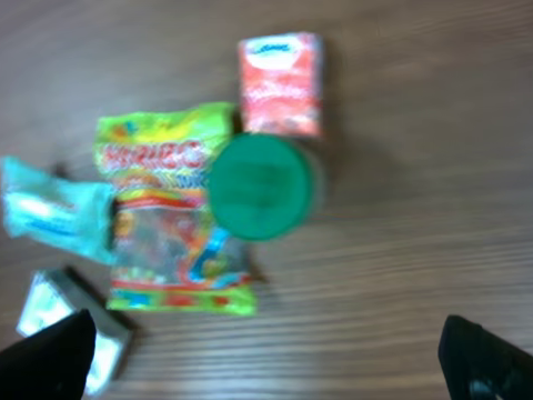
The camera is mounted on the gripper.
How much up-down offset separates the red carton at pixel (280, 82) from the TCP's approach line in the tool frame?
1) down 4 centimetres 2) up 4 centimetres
2

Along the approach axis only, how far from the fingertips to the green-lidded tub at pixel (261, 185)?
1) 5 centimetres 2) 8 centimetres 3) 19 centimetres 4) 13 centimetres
4

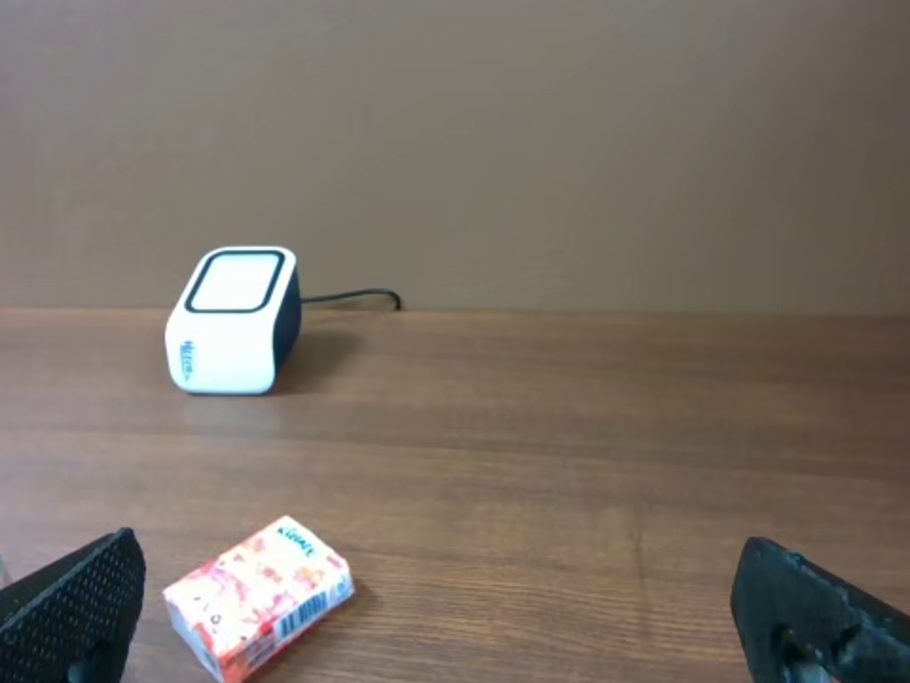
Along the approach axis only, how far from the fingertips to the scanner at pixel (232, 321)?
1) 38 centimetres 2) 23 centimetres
1

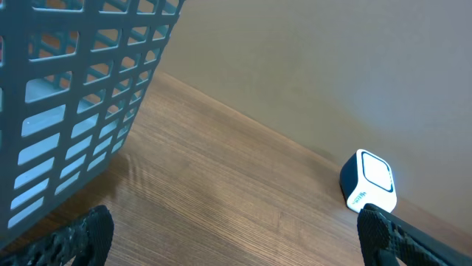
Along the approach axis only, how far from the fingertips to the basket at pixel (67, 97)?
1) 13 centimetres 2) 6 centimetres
2

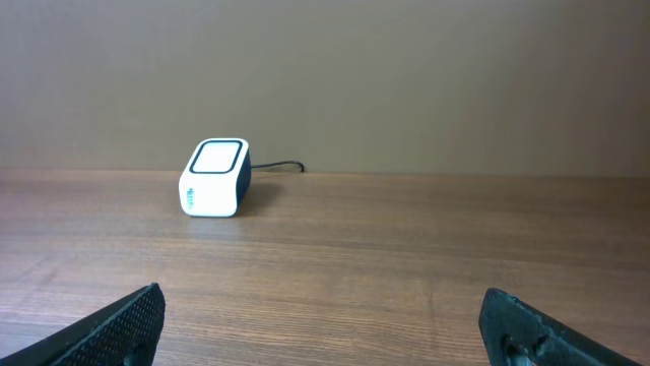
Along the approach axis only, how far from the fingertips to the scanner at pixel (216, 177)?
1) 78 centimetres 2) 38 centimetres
2

